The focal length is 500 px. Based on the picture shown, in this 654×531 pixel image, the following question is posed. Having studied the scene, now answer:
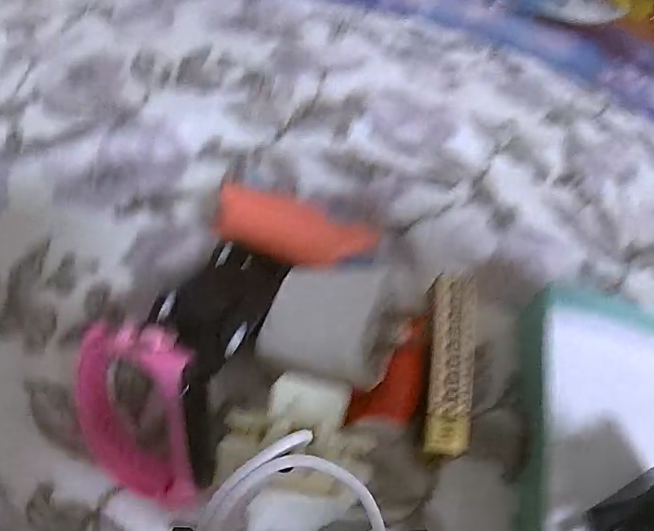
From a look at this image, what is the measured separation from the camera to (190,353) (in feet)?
0.54

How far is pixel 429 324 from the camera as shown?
0.21 meters

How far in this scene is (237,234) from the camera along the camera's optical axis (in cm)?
21.1

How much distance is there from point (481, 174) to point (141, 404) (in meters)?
0.23

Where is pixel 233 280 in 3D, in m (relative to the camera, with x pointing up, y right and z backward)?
(-0.005, -0.037, -0.197)

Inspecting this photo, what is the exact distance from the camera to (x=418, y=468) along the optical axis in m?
0.19

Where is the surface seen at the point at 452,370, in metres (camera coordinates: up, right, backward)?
(-0.040, 0.051, -0.192)

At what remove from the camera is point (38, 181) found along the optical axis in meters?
0.23

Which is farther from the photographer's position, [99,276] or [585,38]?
[585,38]

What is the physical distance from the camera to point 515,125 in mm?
326

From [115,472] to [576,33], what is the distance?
0.46 metres

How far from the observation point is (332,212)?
0.823 feet

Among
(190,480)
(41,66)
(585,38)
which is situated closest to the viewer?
(190,480)

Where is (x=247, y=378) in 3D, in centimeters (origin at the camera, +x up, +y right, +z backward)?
(-4.5, -3.2, -19.7)

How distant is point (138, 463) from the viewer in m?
0.16

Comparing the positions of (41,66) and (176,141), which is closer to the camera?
(176,141)

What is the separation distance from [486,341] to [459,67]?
0.763 ft

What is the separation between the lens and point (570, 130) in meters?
0.34

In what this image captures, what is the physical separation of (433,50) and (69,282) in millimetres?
310

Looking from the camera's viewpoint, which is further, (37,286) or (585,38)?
(585,38)

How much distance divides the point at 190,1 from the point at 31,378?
0.33m

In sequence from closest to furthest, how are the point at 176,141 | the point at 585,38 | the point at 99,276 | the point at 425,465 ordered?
the point at 425,465, the point at 99,276, the point at 176,141, the point at 585,38

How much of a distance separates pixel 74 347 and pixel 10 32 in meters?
0.33
